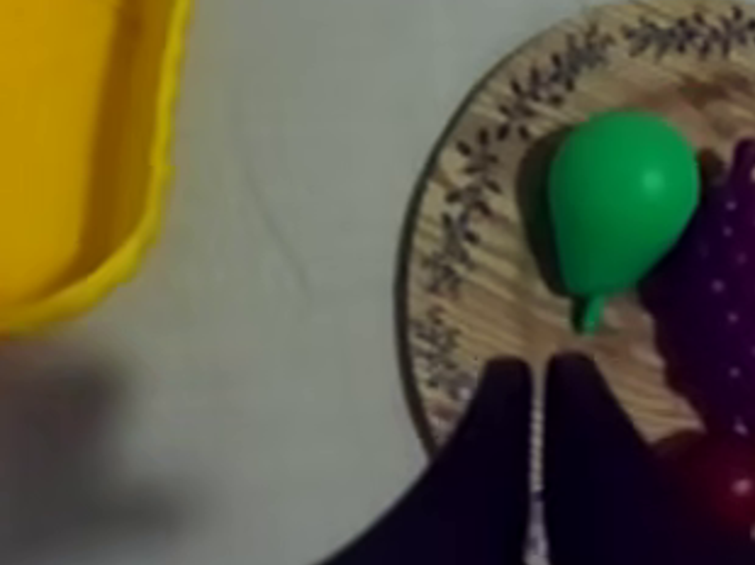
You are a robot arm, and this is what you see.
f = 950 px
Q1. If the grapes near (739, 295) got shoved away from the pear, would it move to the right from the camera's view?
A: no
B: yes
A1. B

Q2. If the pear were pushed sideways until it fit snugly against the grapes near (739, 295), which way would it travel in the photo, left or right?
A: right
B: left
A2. A

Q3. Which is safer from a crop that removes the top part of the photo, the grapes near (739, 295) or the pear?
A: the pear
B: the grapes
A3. B

